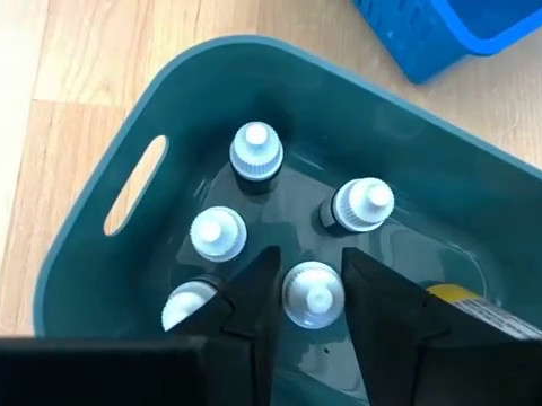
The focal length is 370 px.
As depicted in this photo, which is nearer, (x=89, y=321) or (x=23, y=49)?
(x=89, y=321)

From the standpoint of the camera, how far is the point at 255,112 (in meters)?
0.13

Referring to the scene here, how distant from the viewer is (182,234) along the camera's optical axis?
149 millimetres

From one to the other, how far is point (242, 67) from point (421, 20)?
0.06m

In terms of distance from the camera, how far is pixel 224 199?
153 millimetres

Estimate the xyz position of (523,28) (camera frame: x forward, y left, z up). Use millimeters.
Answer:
(105, -75, 52)

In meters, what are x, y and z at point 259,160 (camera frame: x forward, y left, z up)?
(0.114, 0.004, 0.013)

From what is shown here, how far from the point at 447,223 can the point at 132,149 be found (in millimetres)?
119

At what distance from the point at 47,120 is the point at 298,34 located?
11.6cm

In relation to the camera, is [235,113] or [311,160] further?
[311,160]

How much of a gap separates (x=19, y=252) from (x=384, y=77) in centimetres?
17.2

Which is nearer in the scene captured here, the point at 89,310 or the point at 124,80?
the point at 89,310

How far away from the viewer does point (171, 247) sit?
5.78 inches

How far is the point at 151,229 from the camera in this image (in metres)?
0.13

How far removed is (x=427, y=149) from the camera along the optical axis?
0.358 feet

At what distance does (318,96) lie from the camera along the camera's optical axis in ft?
0.36

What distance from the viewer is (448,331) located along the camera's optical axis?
0.06 m

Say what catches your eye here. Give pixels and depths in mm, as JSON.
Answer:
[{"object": "small white-capped bottle", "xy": [312, 289], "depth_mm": 89}]
